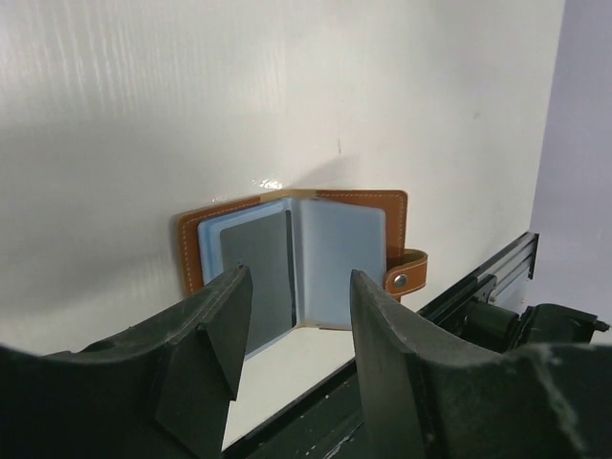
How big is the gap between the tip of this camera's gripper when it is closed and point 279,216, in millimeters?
86

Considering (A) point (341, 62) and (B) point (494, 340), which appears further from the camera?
(B) point (494, 340)

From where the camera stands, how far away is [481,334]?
0.477 m

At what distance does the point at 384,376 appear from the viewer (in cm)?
7.9

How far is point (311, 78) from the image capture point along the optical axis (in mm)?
238

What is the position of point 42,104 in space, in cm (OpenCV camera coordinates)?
(-10.5, -5.0, 14.5)

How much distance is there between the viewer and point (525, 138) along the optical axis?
552 millimetres

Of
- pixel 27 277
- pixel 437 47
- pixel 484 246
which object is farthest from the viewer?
pixel 484 246

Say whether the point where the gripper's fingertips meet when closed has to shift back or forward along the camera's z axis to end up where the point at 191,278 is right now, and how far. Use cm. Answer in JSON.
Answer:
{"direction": "forward", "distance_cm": 4.9}

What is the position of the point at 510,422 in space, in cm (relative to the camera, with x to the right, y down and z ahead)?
(2.0, 1.9, 3.8)

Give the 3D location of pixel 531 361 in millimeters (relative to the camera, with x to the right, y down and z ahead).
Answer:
(20, 12, 34)

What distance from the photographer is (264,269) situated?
23.0 centimetres

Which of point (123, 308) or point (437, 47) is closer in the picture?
point (123, 308)

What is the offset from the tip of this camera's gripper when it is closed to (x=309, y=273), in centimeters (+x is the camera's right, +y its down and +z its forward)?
(0.4, 1.1, 10.4)

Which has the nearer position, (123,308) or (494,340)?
(123,308)

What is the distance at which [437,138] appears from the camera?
1.205 feet

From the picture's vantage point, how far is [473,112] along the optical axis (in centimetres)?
41.2

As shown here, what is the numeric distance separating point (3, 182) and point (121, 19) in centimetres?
8.2

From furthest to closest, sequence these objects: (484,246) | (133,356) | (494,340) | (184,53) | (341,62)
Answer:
(484,246) > (494,340) > (341,62) > (184,53) > (133,356)

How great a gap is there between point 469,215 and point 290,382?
309 mm

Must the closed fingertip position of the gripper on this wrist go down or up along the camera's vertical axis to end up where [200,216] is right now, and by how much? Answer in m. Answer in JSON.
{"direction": "up", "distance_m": 0.025}

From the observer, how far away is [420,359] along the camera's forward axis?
6.3 cm

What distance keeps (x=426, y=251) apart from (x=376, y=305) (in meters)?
0.314

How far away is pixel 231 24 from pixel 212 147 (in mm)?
64

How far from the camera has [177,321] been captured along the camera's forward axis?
89mm

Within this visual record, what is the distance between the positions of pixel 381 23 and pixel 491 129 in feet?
0.818

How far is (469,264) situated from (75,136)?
46.5 cm
